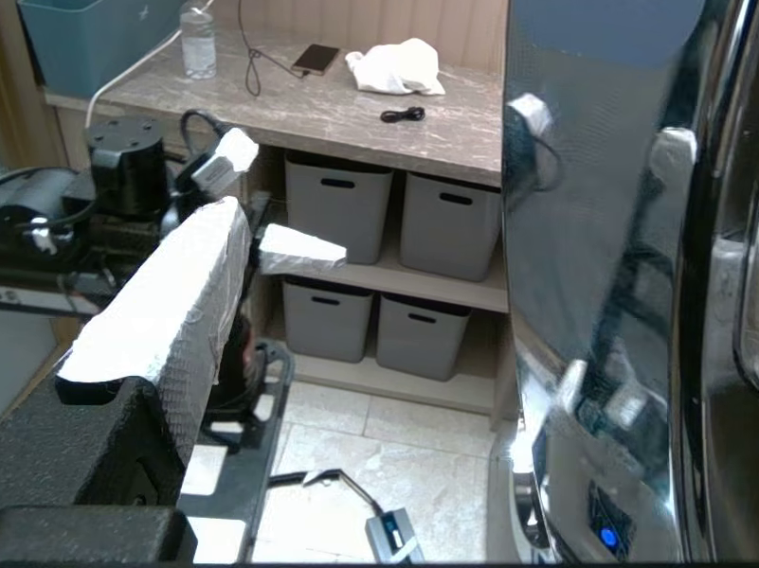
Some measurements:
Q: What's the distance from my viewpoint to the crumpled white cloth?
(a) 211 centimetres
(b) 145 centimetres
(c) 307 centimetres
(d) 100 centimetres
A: (b) 145 centimetres
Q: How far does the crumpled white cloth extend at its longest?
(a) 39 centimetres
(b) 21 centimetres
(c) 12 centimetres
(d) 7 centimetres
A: (b) 21 centimetres
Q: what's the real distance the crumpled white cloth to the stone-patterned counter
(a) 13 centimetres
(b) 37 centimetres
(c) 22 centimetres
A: (c) 22 centimetres
